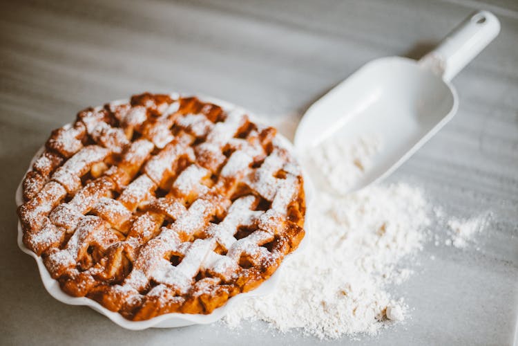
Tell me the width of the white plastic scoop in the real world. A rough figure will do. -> Just about 105mm.
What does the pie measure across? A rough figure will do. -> I'd say 249mm.
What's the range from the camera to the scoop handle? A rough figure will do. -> It's 891mm away.
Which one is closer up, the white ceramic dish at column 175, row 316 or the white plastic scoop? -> Should be the white ceramic dish.
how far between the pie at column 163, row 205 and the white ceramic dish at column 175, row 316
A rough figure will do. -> roughly 102mm
